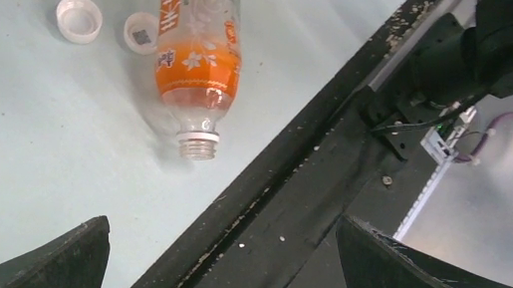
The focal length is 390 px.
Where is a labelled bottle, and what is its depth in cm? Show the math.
Pixel: (198, 64)
Endpoints: (158, 49), (239, 50)
Apparent span = sqrt((239 - 158)^2 + (50 - 49)^2) = 81 px
Actual span: about 5.8 cm
Depth = focal length * actual span / apparent span = 390 * 5.8 / 81 = 27.9 cm
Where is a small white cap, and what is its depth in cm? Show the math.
Pixel: (79, 15)
Endpoints: (57, 19), (102, 19)
Apparent span = 102 - 57 = 45 px
Actual span: about 3.1 cm
Depth = focal length * actual span / apparent span = 390 * 3.1 / 45 = 26.9 cm
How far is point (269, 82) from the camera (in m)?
0.352
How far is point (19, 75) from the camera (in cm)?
27.0
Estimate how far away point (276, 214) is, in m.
0.332
